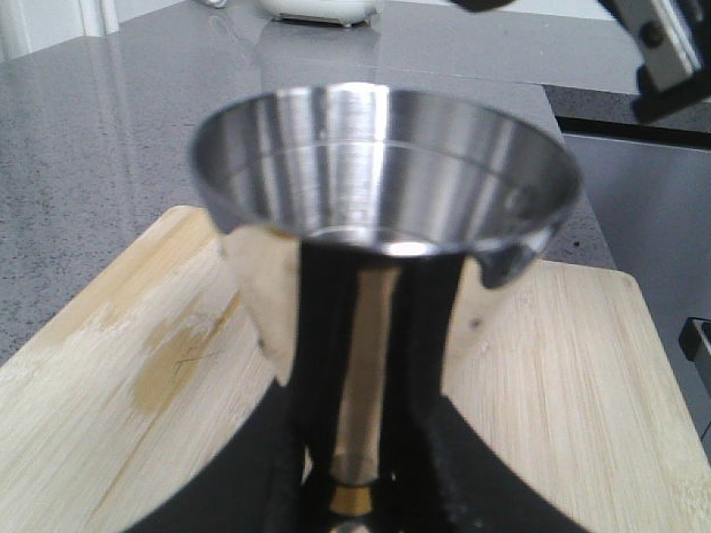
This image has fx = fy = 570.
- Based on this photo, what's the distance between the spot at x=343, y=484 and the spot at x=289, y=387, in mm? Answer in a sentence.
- The vector from the spot at x=343, y=484 to the spot at x=289, y=387 has a length of 19 millimetres.
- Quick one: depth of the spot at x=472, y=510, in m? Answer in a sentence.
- From the viewpoint of this photo, the spot at x=472, y=510 is 0.068 metres away.
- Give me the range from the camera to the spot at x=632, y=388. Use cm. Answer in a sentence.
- The camera is separated from the spot at x=632, y=388 by 25.0 centimetres.
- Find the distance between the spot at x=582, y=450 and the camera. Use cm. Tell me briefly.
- The spot at x=582, y=450 is at a depth of 22.0 centimetres.
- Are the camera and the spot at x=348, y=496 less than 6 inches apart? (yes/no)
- yes
